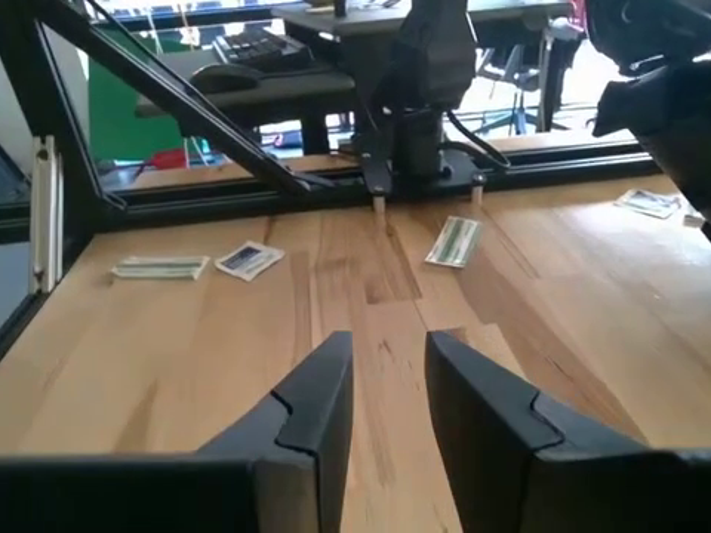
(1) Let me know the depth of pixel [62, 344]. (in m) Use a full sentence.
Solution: Pixel [62, 344] appears at a camera distance of 0.355 meters.
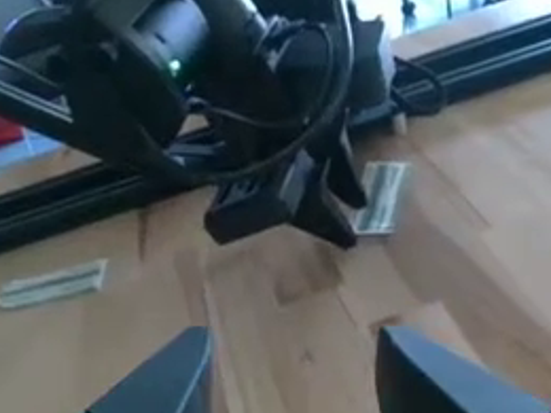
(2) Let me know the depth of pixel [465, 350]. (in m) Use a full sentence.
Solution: Pixel [465, 350] appears at a camera distance of 0.362 meters.
